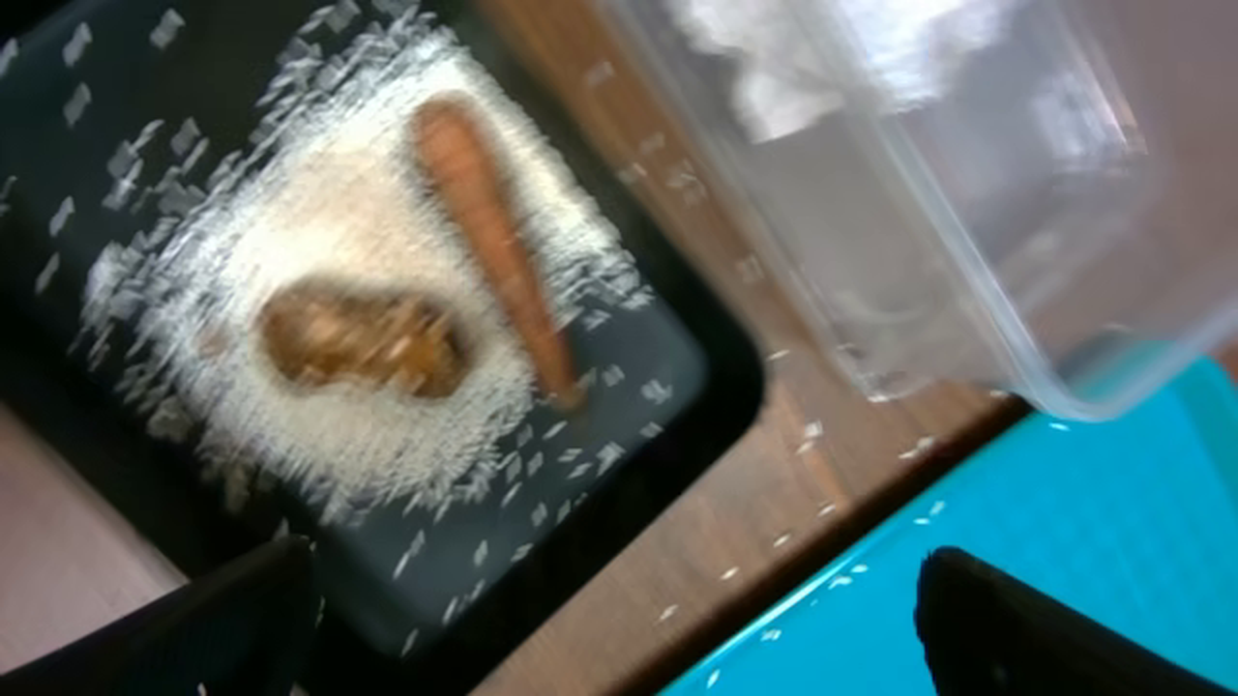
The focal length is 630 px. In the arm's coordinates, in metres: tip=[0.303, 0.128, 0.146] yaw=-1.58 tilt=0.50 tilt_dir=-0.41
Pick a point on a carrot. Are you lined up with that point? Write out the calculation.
Carrot: pixel (449, 142)
Going straight down, the gripper lands at: (534, 438)
Gap right in the image ≈ -0.032 m
Gap up in the image ≈ 0.103 m
Image right, in the arm's axes = (cos(yaw), sin(yaw)) = (cos(-1.58), sin(-1.58)) = (-0.009, -1.000)
Image up, in the arm's axes = (-sin(yaw), cos(yaw)) = (1.000, -0.009)
Move = gap right × image right + gap up × image up = -0.032 × (-0.009, -1.000) + 0.103 × (1.000, -0.009) = (0.103, 0.031) m
Target = tip + move = (0.303, 0.128) + (0.103, 0.031) = (0.406, 0.159) m
Length of the move = √(0.103² + 0.031²) = 0.108 m
Lined up (within 0.02 m)? 0.108 ≥ 0.02, so no
